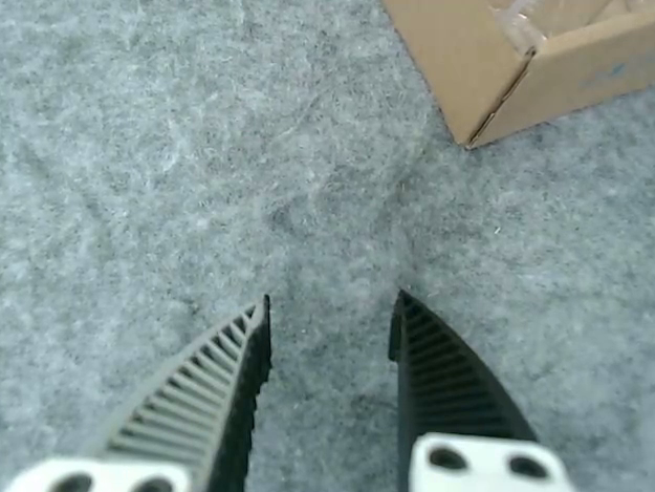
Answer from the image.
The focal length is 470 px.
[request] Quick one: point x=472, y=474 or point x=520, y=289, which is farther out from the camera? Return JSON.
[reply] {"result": "point x=520, y=289"}
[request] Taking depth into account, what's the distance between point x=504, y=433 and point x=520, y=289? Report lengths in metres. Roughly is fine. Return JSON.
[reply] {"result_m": 0.10}
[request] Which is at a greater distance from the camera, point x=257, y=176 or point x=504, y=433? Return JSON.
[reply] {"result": "point x=257, y=176"}
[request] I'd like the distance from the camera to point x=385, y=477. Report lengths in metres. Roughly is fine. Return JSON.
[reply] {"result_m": 0.15}
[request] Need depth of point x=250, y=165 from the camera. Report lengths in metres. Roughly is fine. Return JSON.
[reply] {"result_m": 0.18}
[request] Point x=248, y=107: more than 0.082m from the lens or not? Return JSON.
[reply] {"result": true}
